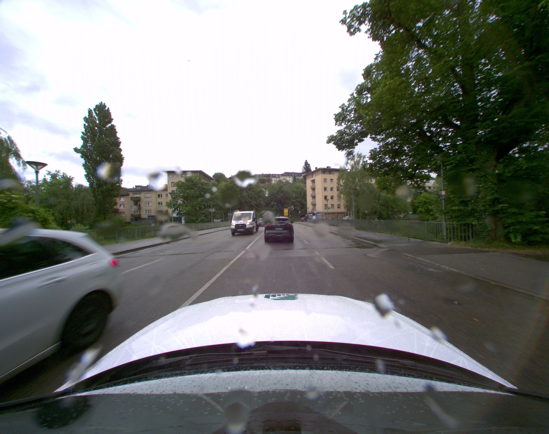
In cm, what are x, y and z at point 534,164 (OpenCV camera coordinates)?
(1001, -198, 802)

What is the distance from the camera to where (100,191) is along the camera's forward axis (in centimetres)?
5473

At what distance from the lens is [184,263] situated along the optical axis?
735 cm

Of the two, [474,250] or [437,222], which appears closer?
[474,250]

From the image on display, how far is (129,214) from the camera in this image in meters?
72.0

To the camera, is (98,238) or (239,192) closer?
(98,238)

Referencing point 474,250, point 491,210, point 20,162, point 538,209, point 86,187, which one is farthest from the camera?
point 86,187

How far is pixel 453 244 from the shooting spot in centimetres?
914

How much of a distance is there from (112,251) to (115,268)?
29 cm

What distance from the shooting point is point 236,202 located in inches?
2565

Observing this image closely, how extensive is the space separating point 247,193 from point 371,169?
56736 millimetres

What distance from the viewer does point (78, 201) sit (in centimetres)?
5004

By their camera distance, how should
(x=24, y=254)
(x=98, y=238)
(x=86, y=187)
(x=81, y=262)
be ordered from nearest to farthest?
(x=24, y=254) → (x=81, y=262) → (x=98, y=238) → (x=86, y=187)

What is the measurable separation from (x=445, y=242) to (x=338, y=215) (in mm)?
61923

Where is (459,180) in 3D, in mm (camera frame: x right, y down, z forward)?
(8444, -1636, 9566)

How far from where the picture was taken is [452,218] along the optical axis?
9970mm

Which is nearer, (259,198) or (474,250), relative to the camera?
(474,250)

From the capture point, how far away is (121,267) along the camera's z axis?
122 inches

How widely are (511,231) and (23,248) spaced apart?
13.7 meters

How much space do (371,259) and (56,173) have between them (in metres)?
83.7

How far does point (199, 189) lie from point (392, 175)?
160ft

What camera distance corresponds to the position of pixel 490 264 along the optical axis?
599 centimetres

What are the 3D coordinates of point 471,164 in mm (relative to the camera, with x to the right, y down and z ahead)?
(8628, -2269, 9160)
